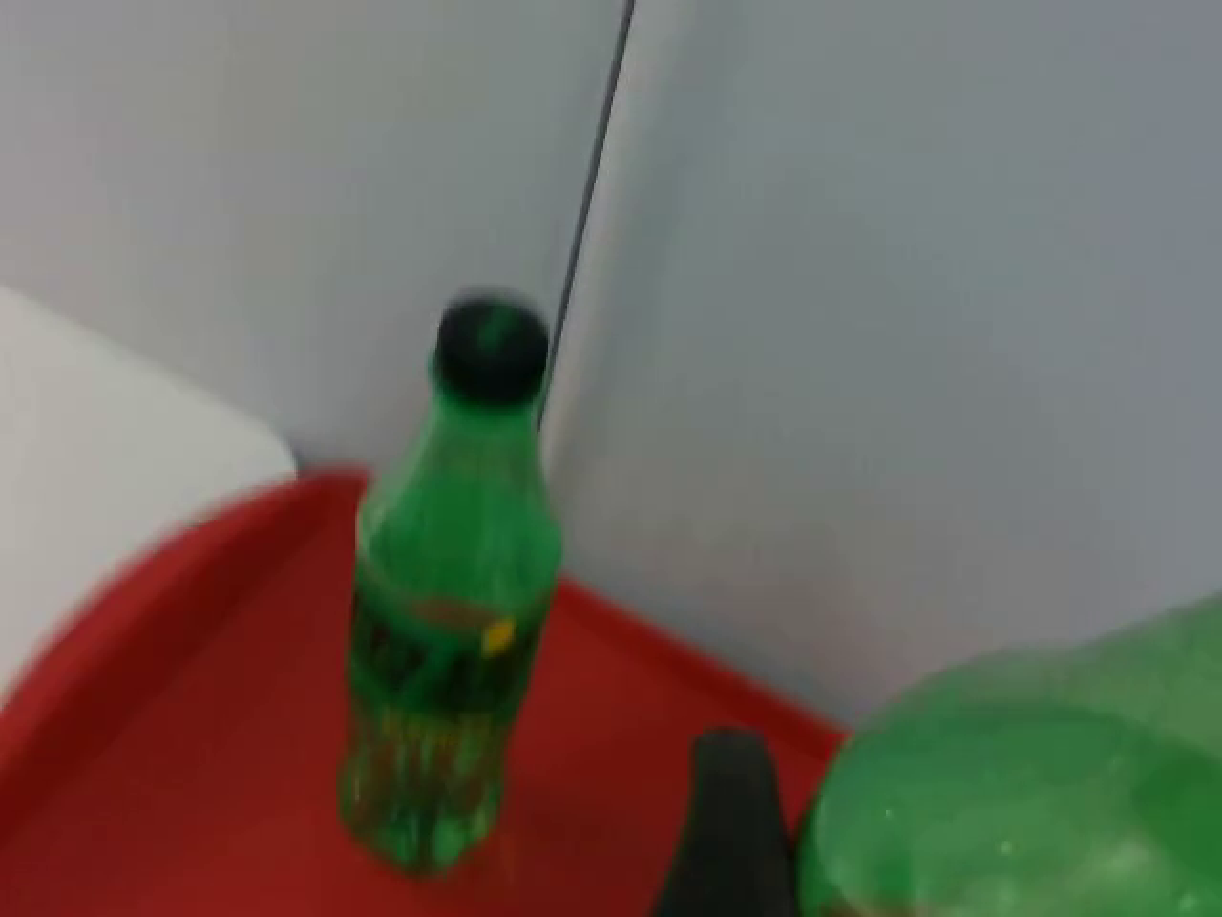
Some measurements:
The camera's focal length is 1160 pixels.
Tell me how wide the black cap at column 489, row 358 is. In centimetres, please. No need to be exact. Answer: 3 centimetres.
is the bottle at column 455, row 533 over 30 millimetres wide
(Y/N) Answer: Y.
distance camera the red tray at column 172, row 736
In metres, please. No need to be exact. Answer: 0.48 metres.
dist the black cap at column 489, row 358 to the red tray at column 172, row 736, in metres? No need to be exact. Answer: 0.27 metres.
